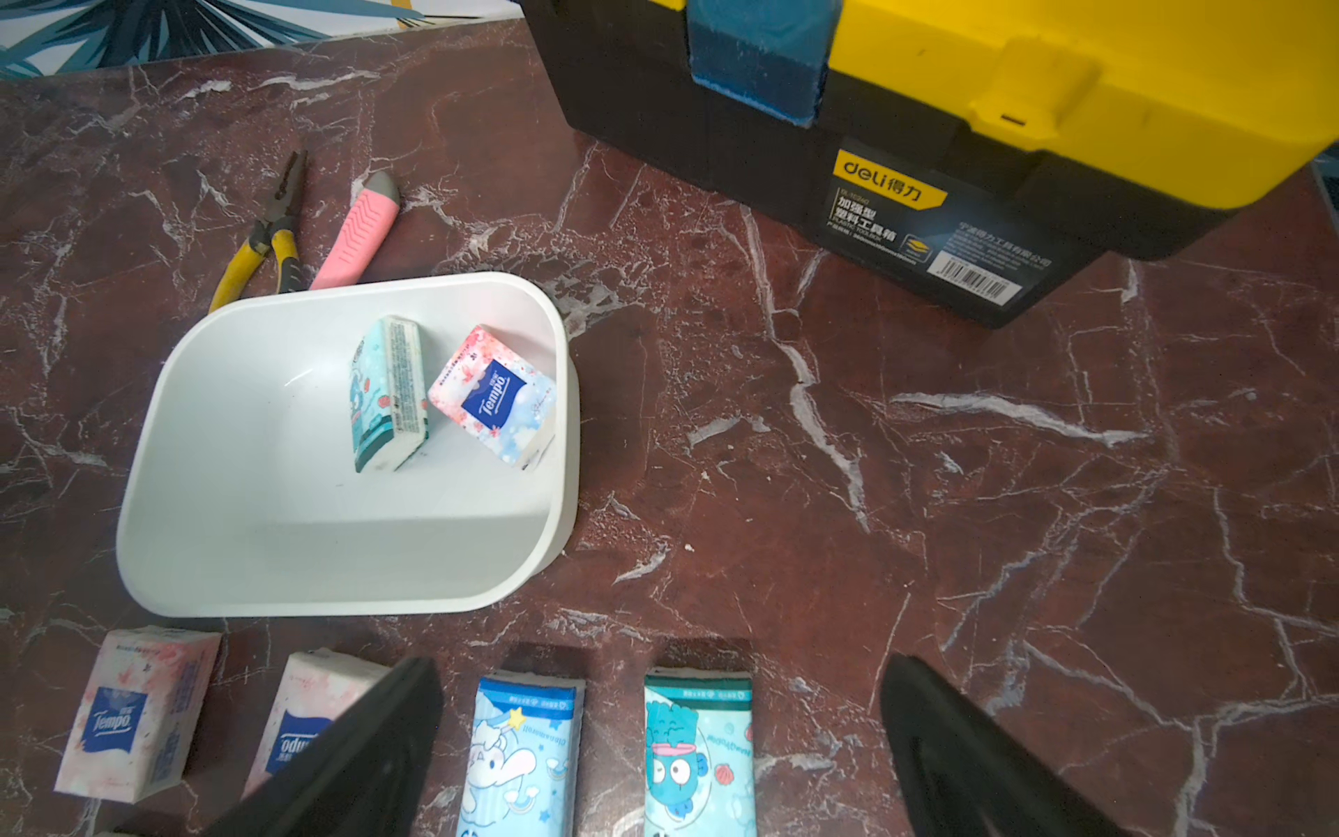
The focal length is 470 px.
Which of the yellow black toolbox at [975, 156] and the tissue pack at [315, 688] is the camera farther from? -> the tissue pack
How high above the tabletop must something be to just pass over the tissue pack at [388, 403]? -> approx. 5.1 centimeters
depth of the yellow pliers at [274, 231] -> approx. 35.8 centimeters
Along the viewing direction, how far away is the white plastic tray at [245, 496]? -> approx. 30.6 centimeters
